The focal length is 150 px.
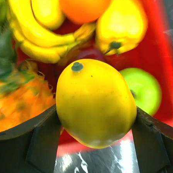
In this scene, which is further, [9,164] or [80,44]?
[80,44]

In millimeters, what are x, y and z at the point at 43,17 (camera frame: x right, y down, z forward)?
(-62, -99, 225)

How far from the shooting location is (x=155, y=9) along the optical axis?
0.661ft

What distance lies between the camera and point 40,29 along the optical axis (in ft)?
0.73

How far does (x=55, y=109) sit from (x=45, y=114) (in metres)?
0.01

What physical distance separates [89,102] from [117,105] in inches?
0.79

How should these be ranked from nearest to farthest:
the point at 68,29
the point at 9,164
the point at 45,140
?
1. the point at 9,164
2. the point at 45,140
3. the point at 68,29

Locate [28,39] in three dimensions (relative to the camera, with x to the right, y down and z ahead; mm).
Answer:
(-81, -67, 221)

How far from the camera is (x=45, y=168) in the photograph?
102 millimetres

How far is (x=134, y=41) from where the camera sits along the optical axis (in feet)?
0.71

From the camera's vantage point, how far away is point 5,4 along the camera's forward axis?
212 millimetres

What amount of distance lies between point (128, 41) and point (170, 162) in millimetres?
187

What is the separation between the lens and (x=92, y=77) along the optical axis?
105mm

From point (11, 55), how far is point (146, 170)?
7.25 inches

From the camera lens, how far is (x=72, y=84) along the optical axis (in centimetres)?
10.7

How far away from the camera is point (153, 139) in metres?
0.08

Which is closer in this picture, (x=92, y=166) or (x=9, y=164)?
(x=9, y=164)
